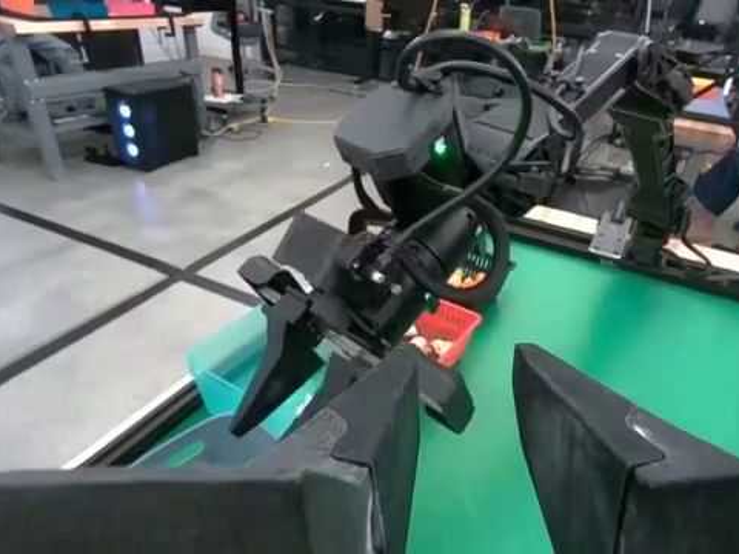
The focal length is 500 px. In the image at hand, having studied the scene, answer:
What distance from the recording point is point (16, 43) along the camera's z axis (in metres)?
2.716

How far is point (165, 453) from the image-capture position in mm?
378

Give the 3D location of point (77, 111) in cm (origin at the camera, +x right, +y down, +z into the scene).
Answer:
(-175.0, -99.9, 319.3)

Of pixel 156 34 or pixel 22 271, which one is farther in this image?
pixel 156 34

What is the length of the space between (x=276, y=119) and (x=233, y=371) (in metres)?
4.177

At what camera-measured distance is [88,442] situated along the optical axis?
142.7 centimetres

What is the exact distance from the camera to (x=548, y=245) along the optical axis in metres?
0.813

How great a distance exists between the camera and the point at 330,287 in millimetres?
307

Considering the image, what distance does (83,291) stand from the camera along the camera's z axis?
206.0cm

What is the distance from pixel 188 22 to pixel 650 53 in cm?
355.9

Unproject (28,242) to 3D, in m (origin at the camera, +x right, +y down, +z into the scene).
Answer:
(-1.510, -0.154, 2.372)

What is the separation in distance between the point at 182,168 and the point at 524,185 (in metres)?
3.250

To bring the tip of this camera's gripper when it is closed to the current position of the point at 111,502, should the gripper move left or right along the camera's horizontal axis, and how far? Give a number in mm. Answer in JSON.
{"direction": "left", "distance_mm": 40}

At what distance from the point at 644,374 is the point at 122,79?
3406 millimetres

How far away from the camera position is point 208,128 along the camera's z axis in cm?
385.4

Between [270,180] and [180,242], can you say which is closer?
[180,242]

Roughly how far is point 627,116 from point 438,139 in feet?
1.189

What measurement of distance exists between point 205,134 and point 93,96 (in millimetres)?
733

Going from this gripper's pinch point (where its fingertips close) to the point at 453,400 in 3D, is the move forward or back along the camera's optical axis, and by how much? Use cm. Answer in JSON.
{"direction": "forward", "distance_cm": 17.8}

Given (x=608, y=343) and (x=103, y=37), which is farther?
(x=103, y=37)

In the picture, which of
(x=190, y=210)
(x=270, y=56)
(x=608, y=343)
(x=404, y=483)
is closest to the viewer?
(x=404, y=483)

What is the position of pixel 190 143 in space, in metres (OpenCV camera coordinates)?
(-1.155, -0.866, 3.379)

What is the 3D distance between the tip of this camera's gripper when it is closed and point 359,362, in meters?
0.196

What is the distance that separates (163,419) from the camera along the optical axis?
0.463m

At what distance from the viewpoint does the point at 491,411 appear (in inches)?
19.57

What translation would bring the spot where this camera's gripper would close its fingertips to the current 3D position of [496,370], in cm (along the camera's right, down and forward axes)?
(12.2, 8.5, 44.3)

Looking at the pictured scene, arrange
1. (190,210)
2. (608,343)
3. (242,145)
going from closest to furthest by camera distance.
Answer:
(608,343), (190,210), (242,145)
